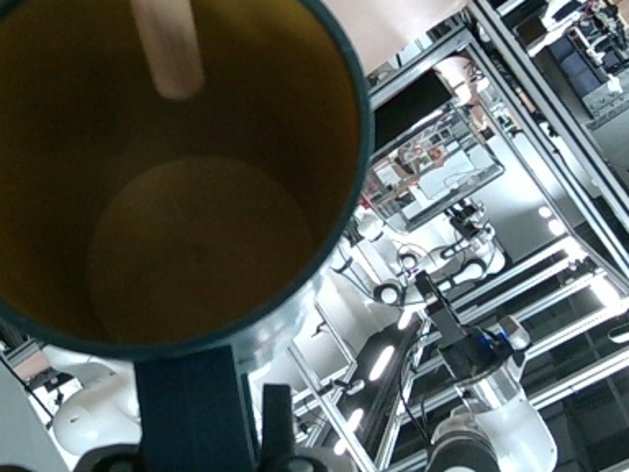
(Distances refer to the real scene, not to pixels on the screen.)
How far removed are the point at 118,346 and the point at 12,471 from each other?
1.31 inches

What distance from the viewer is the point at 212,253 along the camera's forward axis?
0.198 meters

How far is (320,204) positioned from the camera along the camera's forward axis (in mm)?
173

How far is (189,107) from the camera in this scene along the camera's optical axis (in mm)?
170

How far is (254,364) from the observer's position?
154 mm

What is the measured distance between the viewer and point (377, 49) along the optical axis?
1481 millimetres

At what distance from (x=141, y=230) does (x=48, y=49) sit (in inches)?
3.03

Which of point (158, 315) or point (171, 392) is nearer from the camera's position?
point (171, 392)

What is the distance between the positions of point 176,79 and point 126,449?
0.075 m

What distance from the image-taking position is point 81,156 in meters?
0.167

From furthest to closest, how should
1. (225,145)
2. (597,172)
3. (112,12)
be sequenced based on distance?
(597,172) > (225,145) > (112,12)

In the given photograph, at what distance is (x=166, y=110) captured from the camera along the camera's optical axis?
0.560ft

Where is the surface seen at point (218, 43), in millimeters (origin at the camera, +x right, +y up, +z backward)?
(-22, 44, -142)

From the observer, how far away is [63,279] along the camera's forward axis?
0.172m

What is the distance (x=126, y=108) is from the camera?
0.164 m

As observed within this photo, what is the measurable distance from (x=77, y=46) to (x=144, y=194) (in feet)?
0.223

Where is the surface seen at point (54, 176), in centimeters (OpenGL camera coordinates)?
(-6.8, 1.6, -16.0)

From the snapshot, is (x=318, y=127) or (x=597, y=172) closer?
(x=318, y=127)

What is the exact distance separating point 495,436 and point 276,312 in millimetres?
945

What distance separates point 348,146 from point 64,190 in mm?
84

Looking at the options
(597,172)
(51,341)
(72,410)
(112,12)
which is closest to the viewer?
(51,341)

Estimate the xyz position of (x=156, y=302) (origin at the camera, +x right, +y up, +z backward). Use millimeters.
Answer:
(-49, -20, -194)

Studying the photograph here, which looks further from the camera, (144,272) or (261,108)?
(144,272)
